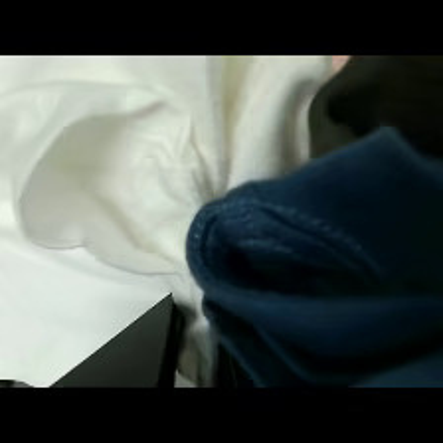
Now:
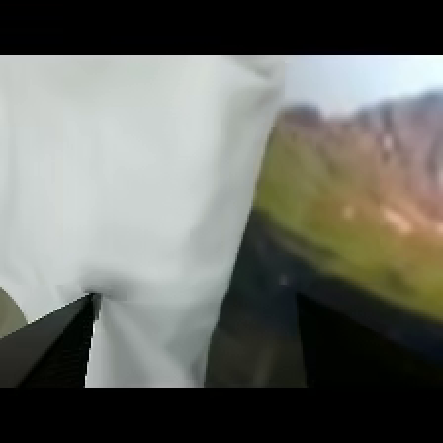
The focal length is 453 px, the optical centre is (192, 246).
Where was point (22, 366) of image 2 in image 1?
on the gripper
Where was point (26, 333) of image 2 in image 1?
on the gripper
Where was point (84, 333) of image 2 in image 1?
on the gripper
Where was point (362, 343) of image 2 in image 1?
on the gripper
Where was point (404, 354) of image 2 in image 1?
on the gripper
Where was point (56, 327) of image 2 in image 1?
on the gripper
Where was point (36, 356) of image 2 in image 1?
on the gripper
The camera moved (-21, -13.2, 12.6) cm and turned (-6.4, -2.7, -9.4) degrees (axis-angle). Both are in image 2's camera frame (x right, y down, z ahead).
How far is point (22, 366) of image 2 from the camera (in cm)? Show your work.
Match in image 1: it moves with the camera, so can't triangulate
Depth ≈ 12.9 cm
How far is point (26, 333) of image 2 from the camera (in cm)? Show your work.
Match in image 1: it moves with the camera, so can't triangulate
Depth ≈ 15.1 cm
